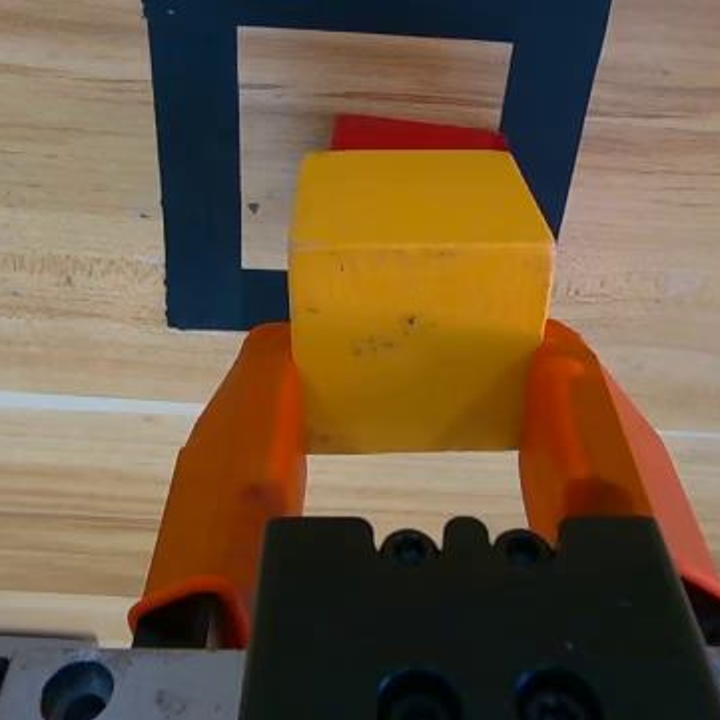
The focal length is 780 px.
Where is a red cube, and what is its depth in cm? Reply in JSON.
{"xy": [417, 134], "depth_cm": 18.5}
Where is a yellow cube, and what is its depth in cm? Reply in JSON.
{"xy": [417, 298], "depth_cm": 12.2}
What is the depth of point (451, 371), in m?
0.129
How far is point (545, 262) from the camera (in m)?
0.118
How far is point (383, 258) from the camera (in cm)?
11.8
